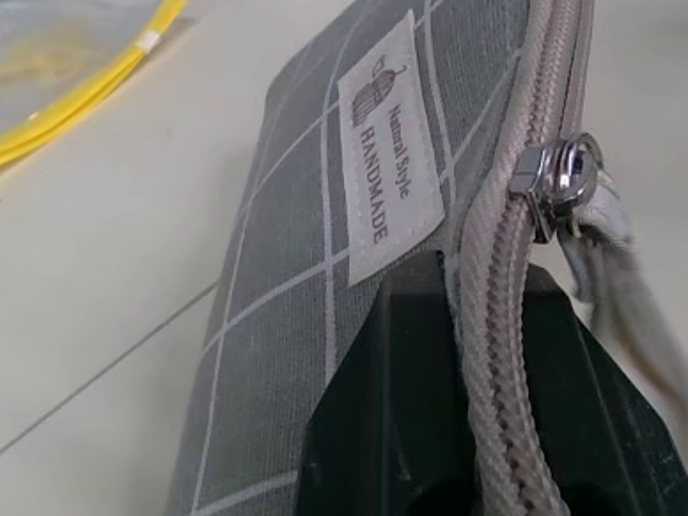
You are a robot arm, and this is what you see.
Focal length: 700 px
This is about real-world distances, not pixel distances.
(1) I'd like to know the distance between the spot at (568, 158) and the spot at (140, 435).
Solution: A straight line from the spot at (568, 158) to the spot at (140, 435) would be 15.3 centimeters long.
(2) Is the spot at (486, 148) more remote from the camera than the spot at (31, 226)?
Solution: nope
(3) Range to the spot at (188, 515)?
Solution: The spot at (188, 515) appears at a camera distance of 13.3 centimeters.
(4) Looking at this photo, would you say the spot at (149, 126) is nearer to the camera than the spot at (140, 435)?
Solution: nope
